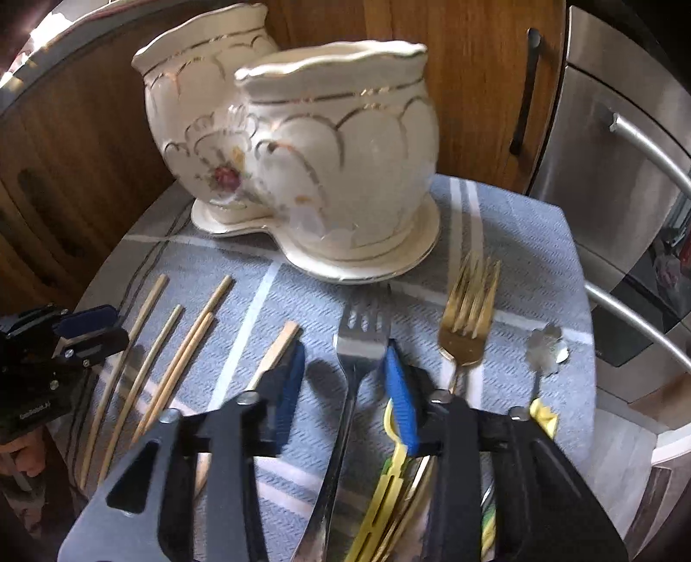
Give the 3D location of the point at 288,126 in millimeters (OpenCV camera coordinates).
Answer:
(-18, -52, 75)

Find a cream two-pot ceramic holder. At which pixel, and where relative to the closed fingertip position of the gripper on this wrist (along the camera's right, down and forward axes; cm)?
(328, 173), offset (-0.6, -7.3, -4.5)

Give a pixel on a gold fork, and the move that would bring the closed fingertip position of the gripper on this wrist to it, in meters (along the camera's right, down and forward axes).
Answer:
[467,320], offset (0.066, -0.017, 0.002)

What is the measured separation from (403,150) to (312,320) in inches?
3.83

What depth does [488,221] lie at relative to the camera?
0.169 meters

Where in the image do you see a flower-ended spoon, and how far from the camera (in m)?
(546, 346), 0.110 m

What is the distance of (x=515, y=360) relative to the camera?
0.115m

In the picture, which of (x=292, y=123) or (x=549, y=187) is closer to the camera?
(x=292, y=123)

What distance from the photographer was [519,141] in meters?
0.203

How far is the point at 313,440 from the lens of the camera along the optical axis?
10.8cm

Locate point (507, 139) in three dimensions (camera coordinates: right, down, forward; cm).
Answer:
(18.3, -15.9, 22.0)

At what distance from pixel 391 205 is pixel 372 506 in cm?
12.7

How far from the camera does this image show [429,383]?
3.53 inches

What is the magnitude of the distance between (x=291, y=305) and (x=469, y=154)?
27.2 cm

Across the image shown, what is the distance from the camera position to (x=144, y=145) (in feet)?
0.870

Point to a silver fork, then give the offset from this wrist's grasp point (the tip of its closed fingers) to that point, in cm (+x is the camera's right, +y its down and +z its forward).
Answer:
(363, 333), offset (0.9, -1.3, -0.4)

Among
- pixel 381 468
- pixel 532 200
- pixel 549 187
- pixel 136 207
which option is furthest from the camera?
pixel 136 207

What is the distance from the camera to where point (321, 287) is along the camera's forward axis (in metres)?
0.155

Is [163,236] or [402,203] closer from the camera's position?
[402,203]

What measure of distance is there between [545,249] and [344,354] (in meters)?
0.161

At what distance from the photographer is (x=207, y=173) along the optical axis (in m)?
0.121
